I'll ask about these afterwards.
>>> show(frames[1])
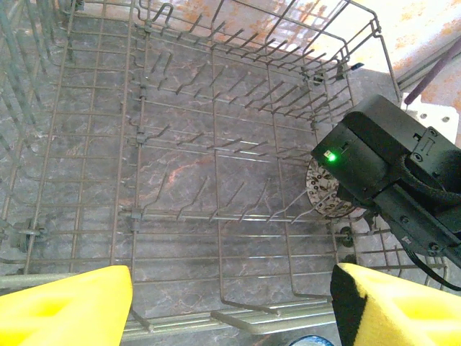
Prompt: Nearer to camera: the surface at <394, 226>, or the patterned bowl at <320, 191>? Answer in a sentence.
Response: In the depth comparison of the surface at <394, 226> and the patterned bowl at <320, 191>, the closer one is the surface at <394, 226>.

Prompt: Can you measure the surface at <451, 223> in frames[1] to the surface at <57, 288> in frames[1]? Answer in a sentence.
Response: The vector from the surface at <451, 223> in frames[1] to the surface at <57, 288> in frames[1] has a length of 0.231 m.

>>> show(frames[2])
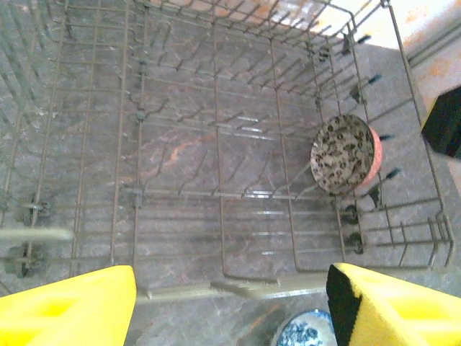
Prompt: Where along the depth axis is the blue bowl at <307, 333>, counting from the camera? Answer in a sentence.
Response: The blue bowl at <307, 333> lies at roughly 0.389 m from the camera.

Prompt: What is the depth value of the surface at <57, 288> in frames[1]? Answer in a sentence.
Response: From where the picture was taken, the surface at <57, 288> in frames[1] is about 0.075 m away.

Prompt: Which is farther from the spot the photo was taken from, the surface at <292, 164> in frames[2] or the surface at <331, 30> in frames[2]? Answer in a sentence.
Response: Of the pair the surface at <292, 164> in frames[2] and the surface at <331, 30> in frames[2], the one farther out is the surface at <331, 30> in frames[2].

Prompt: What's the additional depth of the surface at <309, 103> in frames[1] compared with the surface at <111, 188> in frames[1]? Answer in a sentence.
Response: The surface at <309, 103> in frames[1] is more remote from the camera than the surface at <111, 188> in frames[1] by 0.201 m.

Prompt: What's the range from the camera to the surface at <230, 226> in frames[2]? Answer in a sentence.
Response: The distance from the camera to the surface at <230, 226> in frames[2] is 0.410 m.

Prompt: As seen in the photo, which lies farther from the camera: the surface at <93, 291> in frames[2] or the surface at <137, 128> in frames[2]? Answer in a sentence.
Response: When the surface at <93, 291> in frames[2] and the surface at <137, 128> in frames[2] are compared by camera distance, the farther is the surface at <137, 128> in frames[2].

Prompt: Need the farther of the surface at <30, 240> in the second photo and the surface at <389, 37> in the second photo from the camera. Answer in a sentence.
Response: For the surface at <30, 240> in the second photo versus the surface at <389, 37> in the second photo, the deeper object is the surface at <389, 37> in the second photo.

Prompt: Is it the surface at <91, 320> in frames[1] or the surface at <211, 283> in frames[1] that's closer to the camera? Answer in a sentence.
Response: Looking at the surface at <91, 320> in frames[1] and the surface at <211, 283> in frames[1], what sits nearer the lens is the surface at <91, 320> in frames[1].

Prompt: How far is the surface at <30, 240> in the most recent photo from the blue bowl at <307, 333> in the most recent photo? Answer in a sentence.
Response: The 3D distance between the surface at <30, 240> in the most recent photo and the blue bowl at <307, 333> in the most recent photo comes to 0.367 m.

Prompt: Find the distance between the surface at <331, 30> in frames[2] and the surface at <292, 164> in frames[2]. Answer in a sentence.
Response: Taking depth into account, the surface at <331, 30> in frames[2] and the surface at <292, 164> in frames[2] are 0.359 m apart.

